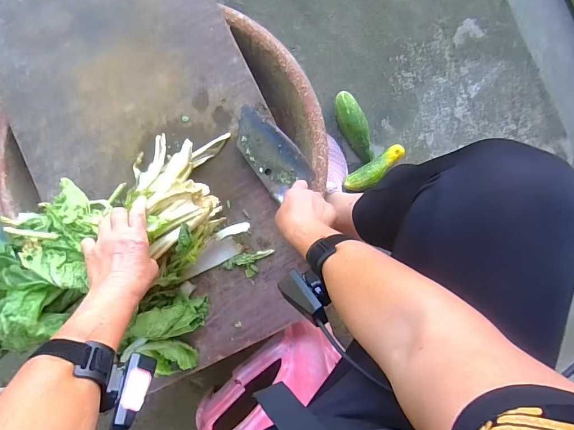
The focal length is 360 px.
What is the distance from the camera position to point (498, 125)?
817mm

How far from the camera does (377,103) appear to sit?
2.681 ft

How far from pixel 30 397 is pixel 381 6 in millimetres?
934

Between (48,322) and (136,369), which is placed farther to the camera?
(48,322)

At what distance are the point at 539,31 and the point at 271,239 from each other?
80.8 cm

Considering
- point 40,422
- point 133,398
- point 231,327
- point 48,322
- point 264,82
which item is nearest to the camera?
point 40,422

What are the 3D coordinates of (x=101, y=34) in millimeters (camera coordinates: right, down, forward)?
(-332, -324, 652)

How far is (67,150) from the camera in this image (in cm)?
65.2

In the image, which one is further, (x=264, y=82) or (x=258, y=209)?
(x=264, y=82)

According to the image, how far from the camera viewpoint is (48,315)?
0.49 meters

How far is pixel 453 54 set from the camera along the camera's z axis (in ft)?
2.70

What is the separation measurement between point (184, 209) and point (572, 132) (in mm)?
866

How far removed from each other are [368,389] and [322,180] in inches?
14.87

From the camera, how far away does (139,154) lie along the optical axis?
2.094ft

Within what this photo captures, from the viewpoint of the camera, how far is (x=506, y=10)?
83.0 cm

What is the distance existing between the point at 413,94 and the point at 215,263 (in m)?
0.58

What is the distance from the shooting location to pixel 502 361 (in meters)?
0.22

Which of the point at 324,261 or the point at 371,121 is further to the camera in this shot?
the point at 371,121

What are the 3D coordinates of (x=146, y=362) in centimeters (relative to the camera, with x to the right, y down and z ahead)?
(-14.6, 15.4, 38.3)

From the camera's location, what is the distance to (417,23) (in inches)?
32.71

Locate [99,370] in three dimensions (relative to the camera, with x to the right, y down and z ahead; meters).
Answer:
(-0.171, 0.142, 0.336)

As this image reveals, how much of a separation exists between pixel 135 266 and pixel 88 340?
0.404 ft

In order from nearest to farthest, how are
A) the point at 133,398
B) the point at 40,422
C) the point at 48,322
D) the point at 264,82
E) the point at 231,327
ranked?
1. the point at 40,422
2. the point at 133,398
3. the point at 48,322
4. the point at 231,327
5. the point at 264,82
